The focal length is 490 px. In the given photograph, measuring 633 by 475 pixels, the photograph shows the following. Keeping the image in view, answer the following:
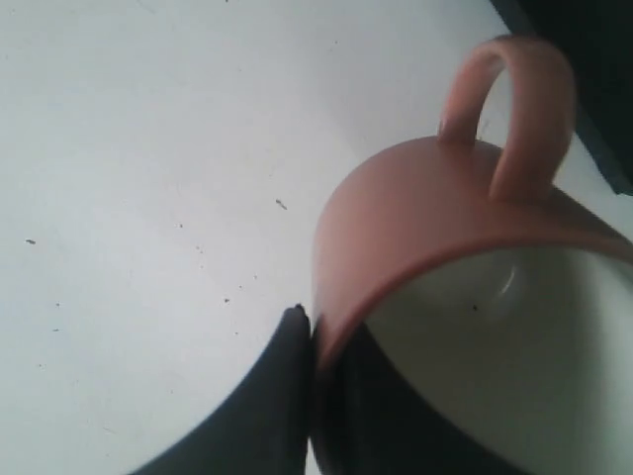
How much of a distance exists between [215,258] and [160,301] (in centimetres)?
4.0

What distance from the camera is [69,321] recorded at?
0.276 meters

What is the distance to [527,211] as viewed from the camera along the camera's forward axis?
9.4 centimetres

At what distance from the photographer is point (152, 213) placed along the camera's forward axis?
269 millimetres

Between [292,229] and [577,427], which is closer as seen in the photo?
[577,427]

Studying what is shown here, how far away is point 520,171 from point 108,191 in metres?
0.227

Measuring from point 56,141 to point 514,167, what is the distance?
23.9 cm

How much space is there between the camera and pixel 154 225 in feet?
0.887

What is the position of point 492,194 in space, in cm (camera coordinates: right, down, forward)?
(3.6, -0.4, 9.9)

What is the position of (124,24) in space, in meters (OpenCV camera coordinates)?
(-0.097, -0.097, 0.249)

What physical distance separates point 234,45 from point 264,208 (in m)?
0.088

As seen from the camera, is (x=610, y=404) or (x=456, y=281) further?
(x=456, y=281)

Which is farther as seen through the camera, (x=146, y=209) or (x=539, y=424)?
(x=146, y=209)

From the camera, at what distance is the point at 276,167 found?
10.67 inches

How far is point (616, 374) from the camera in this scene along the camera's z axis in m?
0.127

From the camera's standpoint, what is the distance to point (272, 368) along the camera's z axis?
0.087 meters

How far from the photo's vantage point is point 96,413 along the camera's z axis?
28.9 centimetres

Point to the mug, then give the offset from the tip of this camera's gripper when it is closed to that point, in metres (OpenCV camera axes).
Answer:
(415, 212), offset (0.020, -0.033, -0.015)
